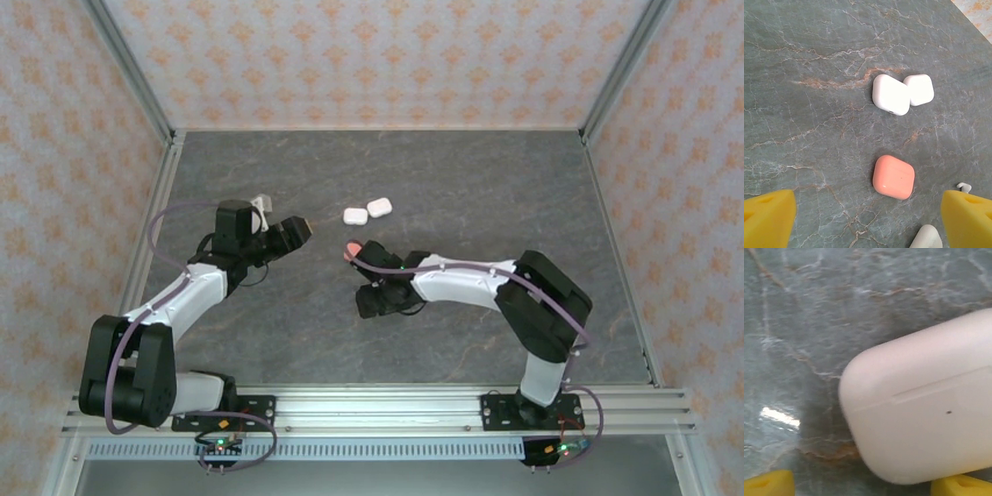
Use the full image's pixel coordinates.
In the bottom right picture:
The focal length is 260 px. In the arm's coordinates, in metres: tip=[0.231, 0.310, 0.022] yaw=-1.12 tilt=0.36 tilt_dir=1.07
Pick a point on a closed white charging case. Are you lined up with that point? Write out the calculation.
Closed white charging case: pixel (950, 395)
Where the gripper would land: (866, 472)
Offset right in the picture: about 0.026 m
Offset up in the picture: about 0.036 m
Picture right, in the arm's axes = (cos(yaw), sin(yaw)) = (cos(-1.12), sin(-1.12)) = (0.436, -0.900)
Picture up, in the arm's axes = (-sin(yaw), cos(yaw)) = (0.900, 0.436)
Move = offset right * picture right + offset up * picture up = 0.026 * (0.436, -0.900) + 0.036 * (0.900, 0.436) = (0.044, -0.008) m
New position = tip + move = (0.231, 0.310) + (0.044, -0.008) = (0.275, 0.302) m
Distance to move = sqrt(0.044^2 + (-0.008)^2) = 0.045 m
Lined up (within 0.02 m)? 0.045 >= 0.02, so no
